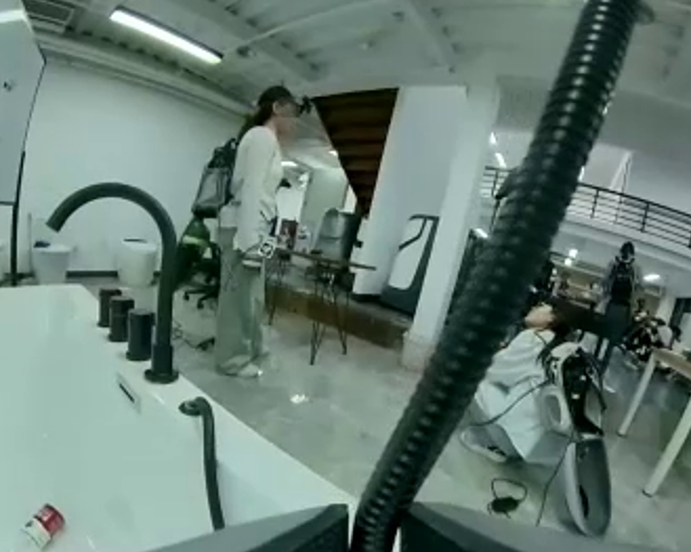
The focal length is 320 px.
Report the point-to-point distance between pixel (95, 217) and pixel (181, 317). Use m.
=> 2.08 meters
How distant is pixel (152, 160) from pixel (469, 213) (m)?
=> 3.83 meters
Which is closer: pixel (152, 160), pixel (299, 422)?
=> pixel (299, 422)
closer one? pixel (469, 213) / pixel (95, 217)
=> pixel (469, 213)
